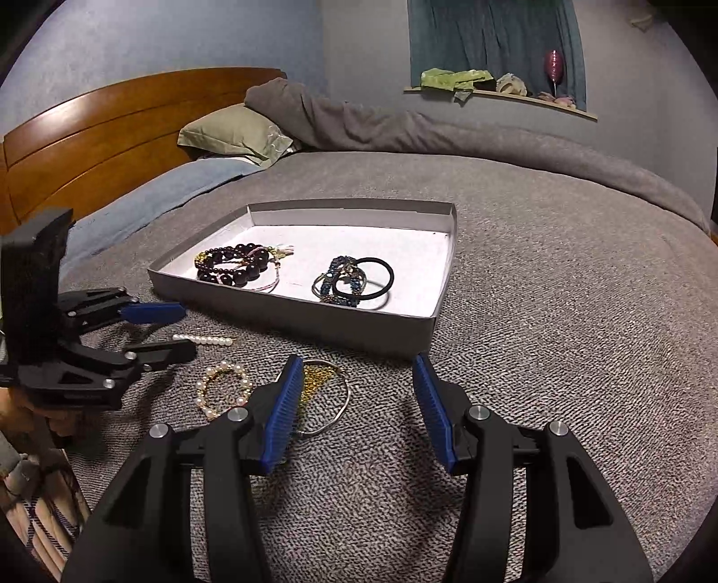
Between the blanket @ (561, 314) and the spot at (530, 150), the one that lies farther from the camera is the spot at (530, 150).
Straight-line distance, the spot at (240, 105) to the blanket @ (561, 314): 129.4 centimeters.
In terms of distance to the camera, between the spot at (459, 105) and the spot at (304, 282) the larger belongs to the spot at (459, 105).
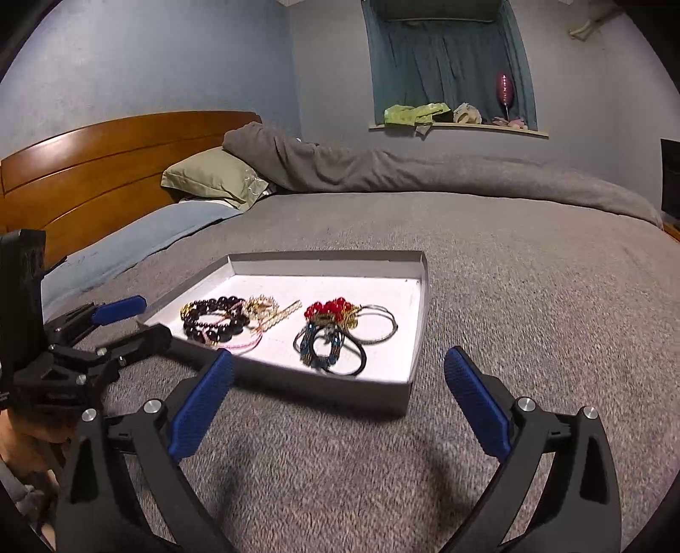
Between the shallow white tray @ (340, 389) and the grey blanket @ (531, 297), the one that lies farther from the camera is the grey blanket.
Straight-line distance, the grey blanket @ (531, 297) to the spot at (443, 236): 22.5 centimeters.
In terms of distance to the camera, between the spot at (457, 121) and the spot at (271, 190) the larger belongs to the spot at (457, 121).
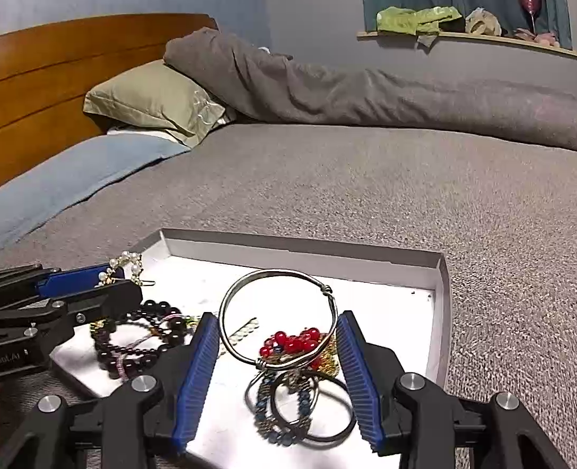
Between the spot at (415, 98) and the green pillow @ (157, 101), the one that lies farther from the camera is the green pillow @ (157, 101).
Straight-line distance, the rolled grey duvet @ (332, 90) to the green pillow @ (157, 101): 52.4 centimeters.
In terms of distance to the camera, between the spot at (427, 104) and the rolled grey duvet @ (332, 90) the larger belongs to the rolled grey duvet @ (332, 90).
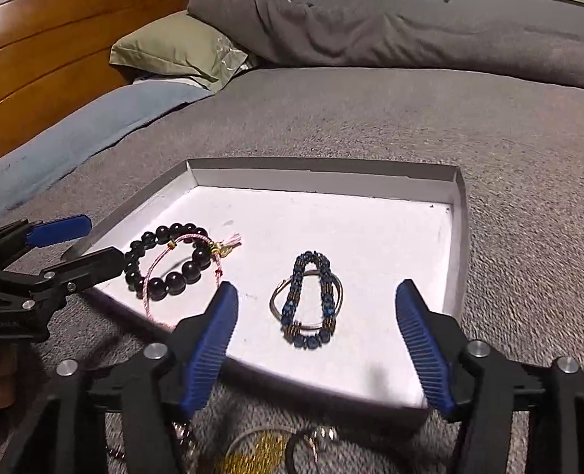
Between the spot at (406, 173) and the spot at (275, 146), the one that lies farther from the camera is the spot at (275, 146).
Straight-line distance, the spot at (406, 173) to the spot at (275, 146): 20.6 centimeters.
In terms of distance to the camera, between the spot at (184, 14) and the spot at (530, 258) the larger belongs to the spot at (184, 14).
